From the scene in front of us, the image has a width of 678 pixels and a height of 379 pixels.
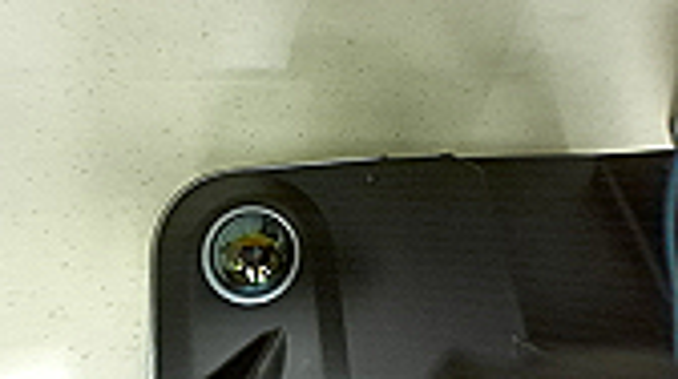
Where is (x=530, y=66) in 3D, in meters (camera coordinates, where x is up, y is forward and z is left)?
(0.228, 0.685, -0.358)

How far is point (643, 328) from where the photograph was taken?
0.30 metres

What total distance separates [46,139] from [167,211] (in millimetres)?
358

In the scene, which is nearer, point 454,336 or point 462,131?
point 454,336

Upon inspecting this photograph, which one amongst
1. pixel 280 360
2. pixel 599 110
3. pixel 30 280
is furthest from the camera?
pixel 599 110

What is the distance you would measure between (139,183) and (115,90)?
0.13 meters

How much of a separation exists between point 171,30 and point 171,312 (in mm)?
447

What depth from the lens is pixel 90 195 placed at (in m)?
0.45

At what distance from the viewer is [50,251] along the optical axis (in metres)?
0.43

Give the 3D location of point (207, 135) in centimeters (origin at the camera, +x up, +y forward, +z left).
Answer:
(7.2, 49.3, 17.6)

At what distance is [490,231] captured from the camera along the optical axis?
25.6 centimetres

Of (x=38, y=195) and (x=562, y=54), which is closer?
(x=38, y=195)

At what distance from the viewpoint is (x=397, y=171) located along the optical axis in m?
0.25

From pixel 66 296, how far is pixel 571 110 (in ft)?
2.77

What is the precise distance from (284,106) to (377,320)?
0.38 metres

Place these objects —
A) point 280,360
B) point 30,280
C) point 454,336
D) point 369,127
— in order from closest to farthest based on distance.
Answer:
point 280,360, point 454,336, point 30,280, point 369,127

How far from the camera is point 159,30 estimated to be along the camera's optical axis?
502 mm

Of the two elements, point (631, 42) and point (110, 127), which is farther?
point (631, 42)

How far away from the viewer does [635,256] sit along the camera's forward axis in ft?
1.09

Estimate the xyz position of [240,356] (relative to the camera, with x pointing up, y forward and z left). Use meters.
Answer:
(-0.048, 0.105, 0.028)

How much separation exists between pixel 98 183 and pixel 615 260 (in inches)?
21.97

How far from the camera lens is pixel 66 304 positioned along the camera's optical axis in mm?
420

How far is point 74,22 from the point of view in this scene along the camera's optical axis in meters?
0.47
